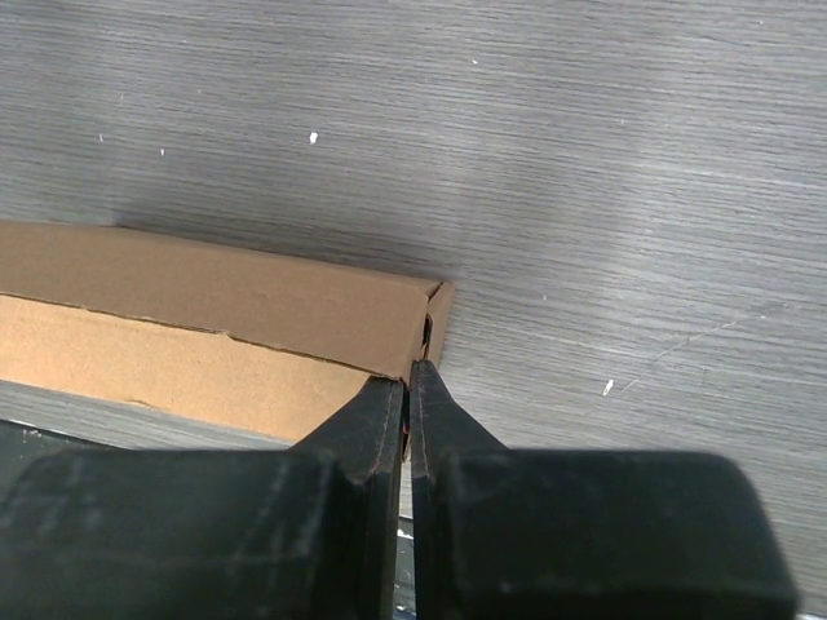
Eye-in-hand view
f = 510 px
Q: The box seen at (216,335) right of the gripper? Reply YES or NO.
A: NO
